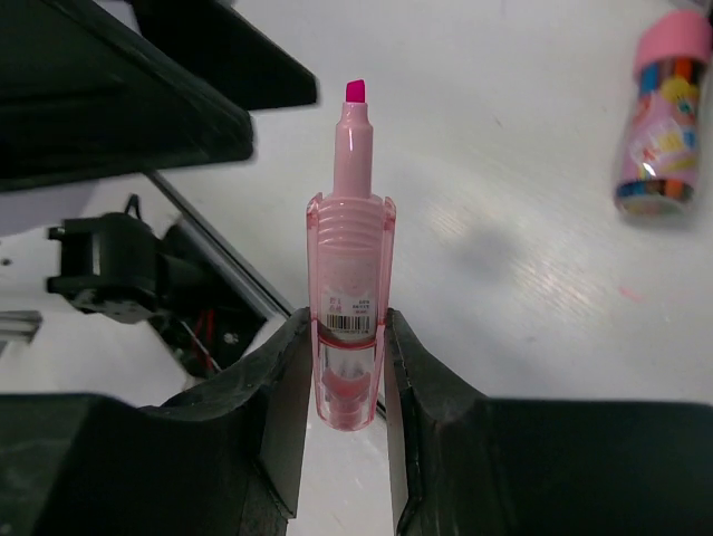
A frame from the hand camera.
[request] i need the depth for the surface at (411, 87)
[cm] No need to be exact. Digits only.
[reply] 41
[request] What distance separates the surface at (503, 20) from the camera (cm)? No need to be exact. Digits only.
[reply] 37
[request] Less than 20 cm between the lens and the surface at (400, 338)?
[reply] yep
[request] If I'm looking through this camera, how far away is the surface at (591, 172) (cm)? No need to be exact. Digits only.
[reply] 31
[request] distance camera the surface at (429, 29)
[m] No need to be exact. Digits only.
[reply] 0.41
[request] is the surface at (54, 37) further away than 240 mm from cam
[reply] nope
